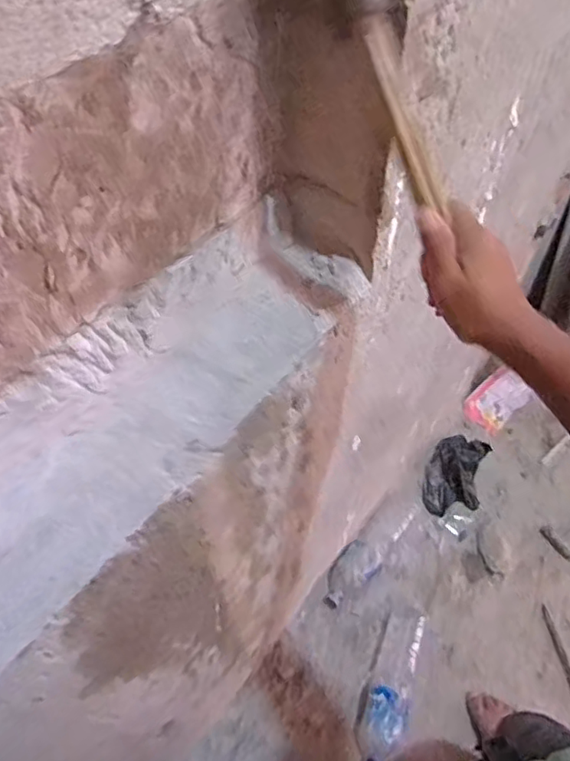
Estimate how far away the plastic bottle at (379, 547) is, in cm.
140.5
